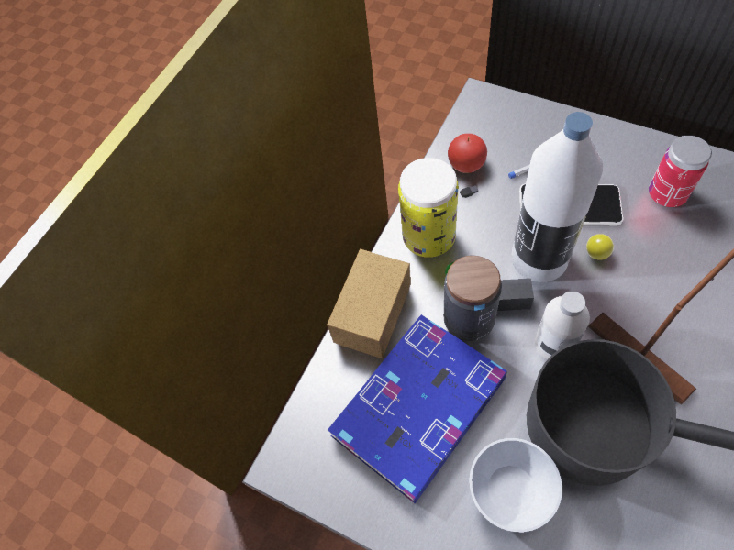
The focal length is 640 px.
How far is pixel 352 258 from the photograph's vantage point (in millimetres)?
1648

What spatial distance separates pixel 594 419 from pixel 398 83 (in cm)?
144.0

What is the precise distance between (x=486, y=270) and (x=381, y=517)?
355 mm

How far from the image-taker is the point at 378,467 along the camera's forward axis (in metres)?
0.837

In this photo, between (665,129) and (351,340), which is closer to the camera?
(351,340)

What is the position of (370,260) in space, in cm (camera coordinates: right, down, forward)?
(0.5, -2.1, 94.9)

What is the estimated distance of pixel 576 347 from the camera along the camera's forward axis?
2.761 feet

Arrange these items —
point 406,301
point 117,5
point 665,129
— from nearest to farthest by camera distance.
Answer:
1. point 406,301
2. point 665,129
3. point 117,5

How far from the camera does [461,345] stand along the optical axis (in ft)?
2.979

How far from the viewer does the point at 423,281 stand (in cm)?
100.1

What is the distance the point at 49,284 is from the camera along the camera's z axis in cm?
71.5

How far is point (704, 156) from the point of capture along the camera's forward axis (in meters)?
0.933

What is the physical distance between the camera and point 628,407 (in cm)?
87.4

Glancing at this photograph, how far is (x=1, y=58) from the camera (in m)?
2.278

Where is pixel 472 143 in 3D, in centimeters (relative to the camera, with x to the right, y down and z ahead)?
(17.4, -21.7, 104.7)

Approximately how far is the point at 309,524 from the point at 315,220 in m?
0.680

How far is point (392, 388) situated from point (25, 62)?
81.20 inches

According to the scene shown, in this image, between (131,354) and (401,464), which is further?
(131,354)

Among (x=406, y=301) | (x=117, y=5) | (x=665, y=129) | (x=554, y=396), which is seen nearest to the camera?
(x=554, y=396)

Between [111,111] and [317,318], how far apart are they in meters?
1.106

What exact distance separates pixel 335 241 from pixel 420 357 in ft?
2.074

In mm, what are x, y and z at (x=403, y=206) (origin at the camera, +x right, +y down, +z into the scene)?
(53, -100, 929)

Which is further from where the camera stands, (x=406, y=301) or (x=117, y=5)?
(x=117, y=5)
